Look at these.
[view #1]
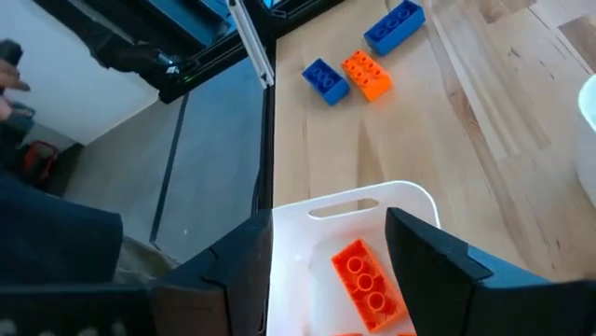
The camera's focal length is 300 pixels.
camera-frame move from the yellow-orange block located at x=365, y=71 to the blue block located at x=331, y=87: 4 centimeters left, 1 centimeter down and 1 centimeter forward
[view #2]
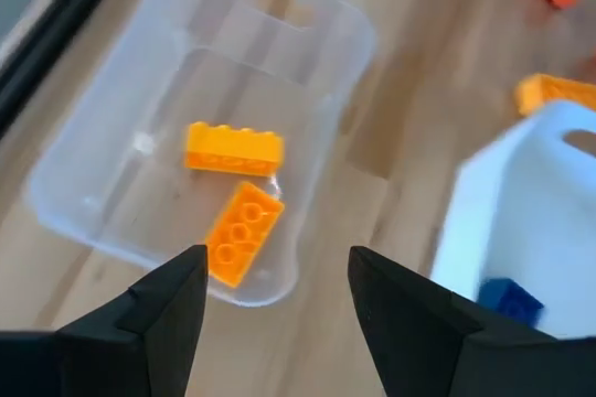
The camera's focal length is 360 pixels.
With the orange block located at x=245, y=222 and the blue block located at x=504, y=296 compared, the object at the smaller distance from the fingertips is the orange block.
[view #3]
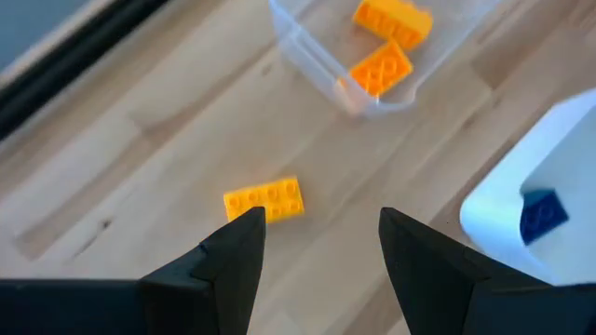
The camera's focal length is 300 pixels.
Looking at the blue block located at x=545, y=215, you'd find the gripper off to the left in this shot.
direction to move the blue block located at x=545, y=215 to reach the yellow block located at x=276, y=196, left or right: left
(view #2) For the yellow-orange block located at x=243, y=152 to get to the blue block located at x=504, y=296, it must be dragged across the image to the right.
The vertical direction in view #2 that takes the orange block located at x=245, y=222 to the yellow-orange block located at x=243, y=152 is up.
